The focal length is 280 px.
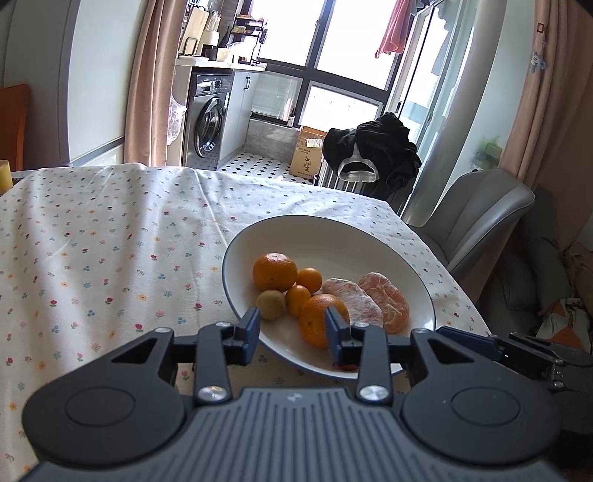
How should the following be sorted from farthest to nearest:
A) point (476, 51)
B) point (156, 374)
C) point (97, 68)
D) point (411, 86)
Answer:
point (411, 86) → point (476, 51) → point (97, 68) → point (156, 374)

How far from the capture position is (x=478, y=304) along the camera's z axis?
109.5cm

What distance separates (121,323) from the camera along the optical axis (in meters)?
0.185

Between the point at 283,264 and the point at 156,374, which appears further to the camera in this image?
the point at 283,264

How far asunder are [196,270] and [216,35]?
213.1 centimetres

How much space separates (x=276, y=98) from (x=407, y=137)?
6.133ft

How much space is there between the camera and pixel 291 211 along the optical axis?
40.4cm

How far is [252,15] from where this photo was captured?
1.984 m

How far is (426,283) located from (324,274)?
6.06 inches

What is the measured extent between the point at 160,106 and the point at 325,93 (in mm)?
1903

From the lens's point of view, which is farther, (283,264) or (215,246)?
(215,246)

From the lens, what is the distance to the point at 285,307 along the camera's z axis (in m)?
0.232

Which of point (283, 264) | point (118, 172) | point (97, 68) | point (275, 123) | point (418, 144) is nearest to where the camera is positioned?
point (283, 264)

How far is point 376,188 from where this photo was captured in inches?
44.97

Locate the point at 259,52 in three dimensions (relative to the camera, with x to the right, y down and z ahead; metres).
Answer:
(-0.327, -1.911, 2.187)

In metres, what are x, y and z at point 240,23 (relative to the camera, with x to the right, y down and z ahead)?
(-0.514, -2.171, 1.970)

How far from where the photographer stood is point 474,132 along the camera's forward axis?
962mm

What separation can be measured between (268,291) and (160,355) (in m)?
0.161

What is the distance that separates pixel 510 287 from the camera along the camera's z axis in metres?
0.949

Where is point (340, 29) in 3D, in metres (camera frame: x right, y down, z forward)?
(0.436, -2.040, 1.952)

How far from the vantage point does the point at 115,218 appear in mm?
288

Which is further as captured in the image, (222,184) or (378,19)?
(378,19)

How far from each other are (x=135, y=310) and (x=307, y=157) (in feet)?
7.654
